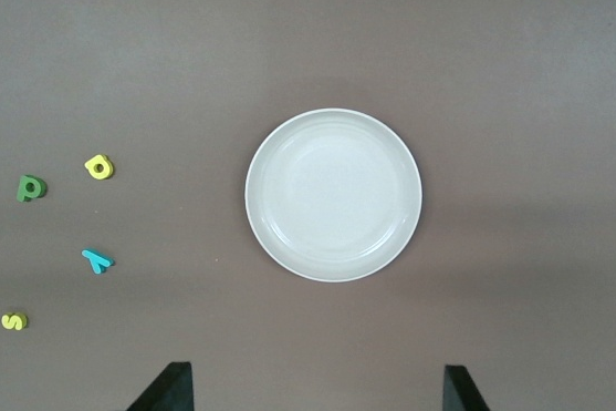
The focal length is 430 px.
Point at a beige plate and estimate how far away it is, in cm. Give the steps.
Pixel: (333, 196)
Edge pixels: (244, 195), (423, 195)
Span in the image = 423 - 244 = 179 px
Actual span ~ 20.0 cm
Depth = focal length * actual span / span in the image = 430 * 20.0 / 179 = 48.0 cm
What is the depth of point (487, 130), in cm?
48.9
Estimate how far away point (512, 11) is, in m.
0.461
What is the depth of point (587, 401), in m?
0.569
